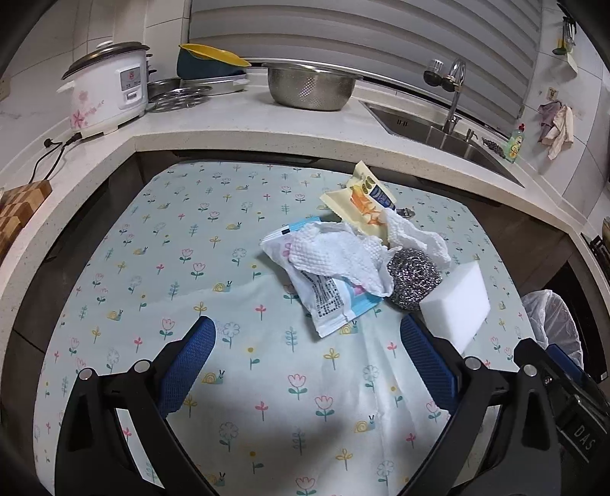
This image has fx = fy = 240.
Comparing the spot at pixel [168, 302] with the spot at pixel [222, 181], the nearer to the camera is the spot at pixel [168, 302].
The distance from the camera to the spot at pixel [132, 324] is 187 mm.
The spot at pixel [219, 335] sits 200 mm from the camera.
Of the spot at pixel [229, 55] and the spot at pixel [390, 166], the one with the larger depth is the spot at pixel [229, 55].
